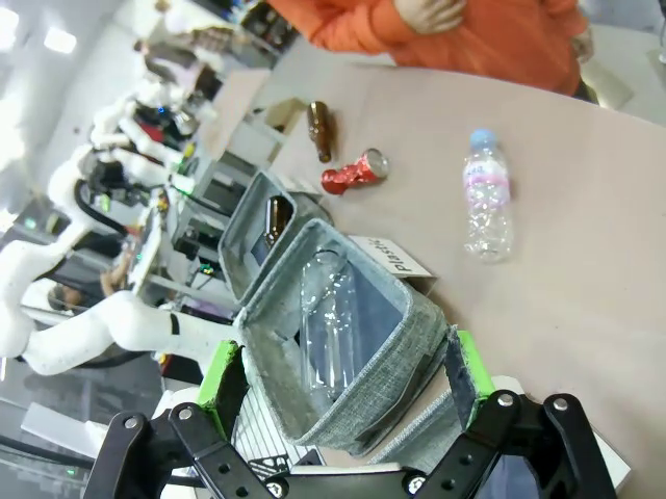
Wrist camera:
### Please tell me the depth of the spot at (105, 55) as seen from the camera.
363.4 centimeters.

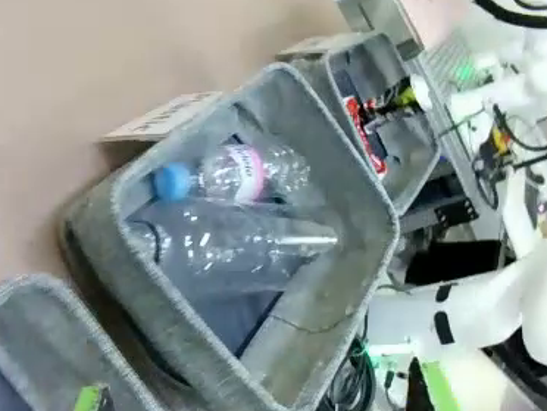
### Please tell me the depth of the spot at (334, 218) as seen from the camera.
60.1 centimeters.

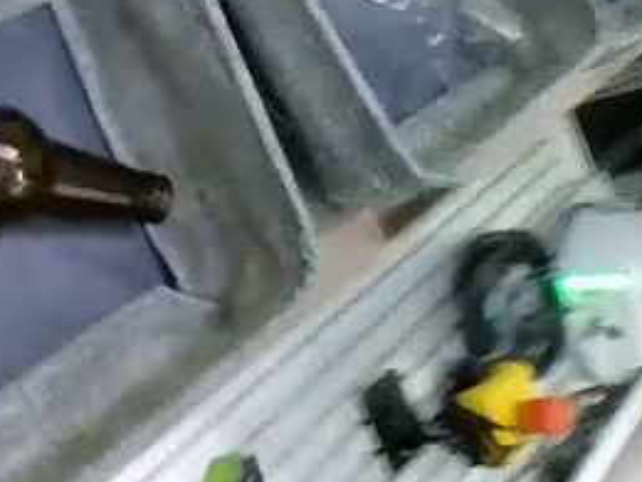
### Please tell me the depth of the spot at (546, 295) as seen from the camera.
95.2 centimeters.

